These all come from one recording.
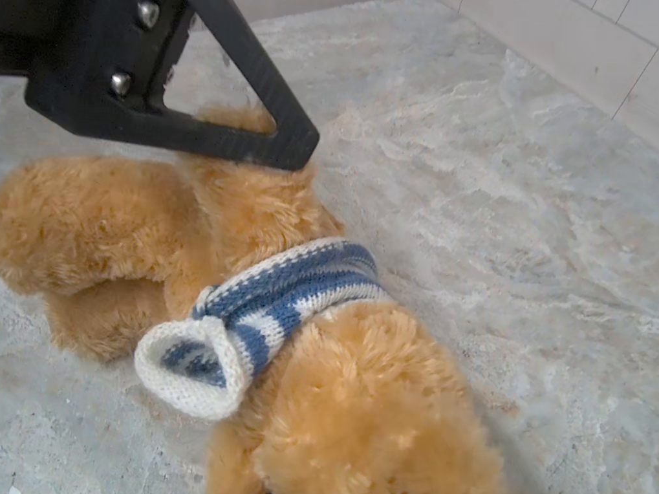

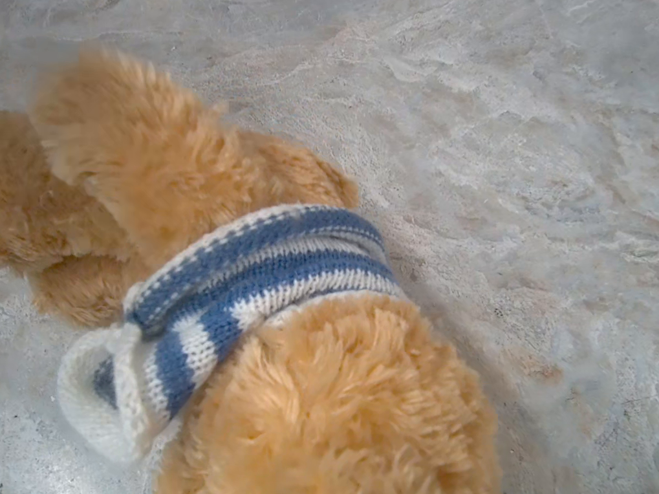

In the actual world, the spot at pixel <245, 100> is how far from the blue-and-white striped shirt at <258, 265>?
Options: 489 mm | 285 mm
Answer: 285 mm
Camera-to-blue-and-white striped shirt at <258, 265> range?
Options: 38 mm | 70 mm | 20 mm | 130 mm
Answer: 130 mm
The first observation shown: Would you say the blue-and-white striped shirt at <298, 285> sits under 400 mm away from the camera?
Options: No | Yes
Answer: Yes
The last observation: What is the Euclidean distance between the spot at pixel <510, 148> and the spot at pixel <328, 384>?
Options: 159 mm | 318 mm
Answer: 318 mm
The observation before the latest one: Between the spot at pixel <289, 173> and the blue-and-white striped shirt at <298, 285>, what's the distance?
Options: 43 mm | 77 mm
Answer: 43 mm
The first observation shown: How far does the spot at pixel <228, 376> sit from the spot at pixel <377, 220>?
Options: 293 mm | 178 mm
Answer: 293 mm
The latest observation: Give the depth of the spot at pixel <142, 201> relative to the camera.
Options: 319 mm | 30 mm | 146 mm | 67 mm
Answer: 146 mm
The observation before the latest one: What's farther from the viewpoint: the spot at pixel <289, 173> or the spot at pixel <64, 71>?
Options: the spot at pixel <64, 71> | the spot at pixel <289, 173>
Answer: the spot at pixel <289, 173>
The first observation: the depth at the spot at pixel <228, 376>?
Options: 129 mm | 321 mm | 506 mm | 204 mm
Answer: 129 mm
